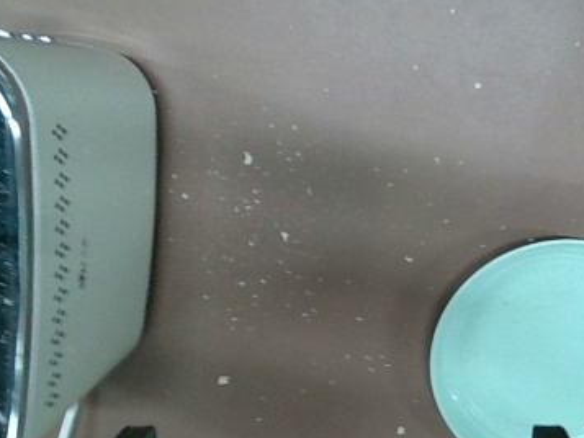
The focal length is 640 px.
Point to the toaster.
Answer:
(54, 242)

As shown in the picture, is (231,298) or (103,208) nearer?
(103,208)

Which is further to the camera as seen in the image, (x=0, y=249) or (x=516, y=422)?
(x=516, y=422)

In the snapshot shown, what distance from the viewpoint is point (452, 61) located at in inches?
17.74

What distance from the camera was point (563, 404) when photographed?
486 millimetres

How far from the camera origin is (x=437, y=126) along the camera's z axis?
463 mm

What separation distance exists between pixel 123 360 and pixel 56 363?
16.2cm

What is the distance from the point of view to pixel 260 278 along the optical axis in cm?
51.5

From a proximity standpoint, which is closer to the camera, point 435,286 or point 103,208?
point 103,208

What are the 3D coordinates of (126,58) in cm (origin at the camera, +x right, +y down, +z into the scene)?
(-11.7, -11.7, 47.5)

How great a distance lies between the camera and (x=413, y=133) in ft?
1.533

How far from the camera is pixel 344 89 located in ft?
1.542

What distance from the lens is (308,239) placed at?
0.500 meters

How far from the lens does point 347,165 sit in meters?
0.482

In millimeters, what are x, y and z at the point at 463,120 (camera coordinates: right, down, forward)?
(128, -74, 458)

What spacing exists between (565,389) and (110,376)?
1.226 feet

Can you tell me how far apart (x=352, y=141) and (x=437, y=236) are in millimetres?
98

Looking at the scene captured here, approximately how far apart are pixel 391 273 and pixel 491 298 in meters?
0.080
